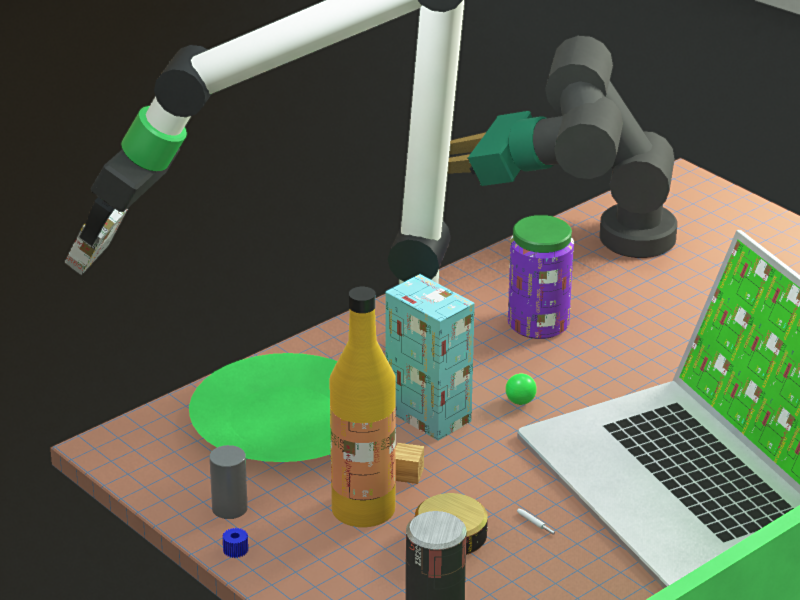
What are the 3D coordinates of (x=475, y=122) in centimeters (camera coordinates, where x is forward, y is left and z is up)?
(536.1, -18.1, 42.7)

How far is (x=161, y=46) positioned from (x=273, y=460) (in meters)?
3.155

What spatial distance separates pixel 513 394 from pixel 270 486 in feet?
1.125

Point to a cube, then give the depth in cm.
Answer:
[409, 463], 268.8 cm

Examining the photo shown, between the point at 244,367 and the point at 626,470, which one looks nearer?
the point at 626,470

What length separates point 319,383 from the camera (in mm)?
2870

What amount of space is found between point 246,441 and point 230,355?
173.6 cm

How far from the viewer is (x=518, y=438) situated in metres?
2.777

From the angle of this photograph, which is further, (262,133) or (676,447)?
(262,133)

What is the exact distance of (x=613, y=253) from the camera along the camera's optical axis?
10.386 feet

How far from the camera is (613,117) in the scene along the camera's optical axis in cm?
300.6

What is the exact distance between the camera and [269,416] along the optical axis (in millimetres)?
2814

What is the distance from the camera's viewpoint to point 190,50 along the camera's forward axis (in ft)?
9.238

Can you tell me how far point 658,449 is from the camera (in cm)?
274.4

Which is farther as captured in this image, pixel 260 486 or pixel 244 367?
pixel 244 367

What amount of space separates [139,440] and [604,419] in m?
0.582

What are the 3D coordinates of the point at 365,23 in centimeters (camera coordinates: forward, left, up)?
(268.2, 4.1, 33.2)

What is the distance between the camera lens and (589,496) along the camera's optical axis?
8.733ft

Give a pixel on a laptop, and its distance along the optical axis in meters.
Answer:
(696, 429), 2.778 meters
